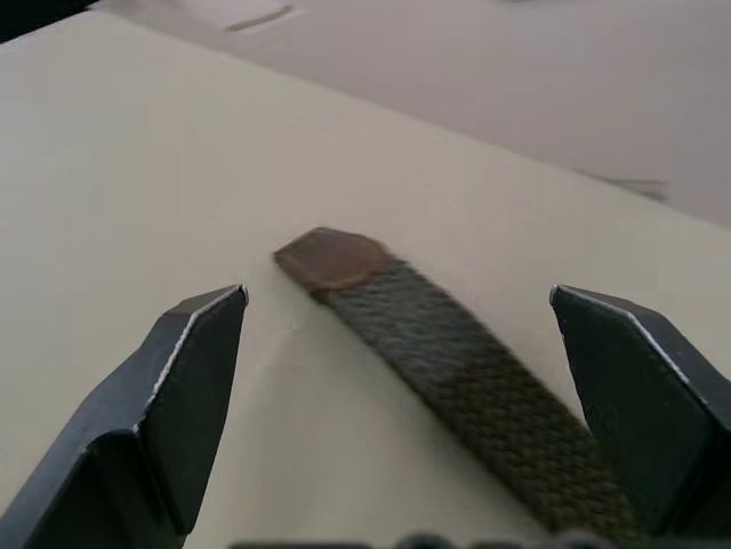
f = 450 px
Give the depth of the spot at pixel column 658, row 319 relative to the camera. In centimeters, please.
7.5 centimeters
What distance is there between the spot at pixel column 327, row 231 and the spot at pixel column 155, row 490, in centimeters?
12.4 centimeters
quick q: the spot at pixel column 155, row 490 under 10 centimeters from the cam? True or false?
true
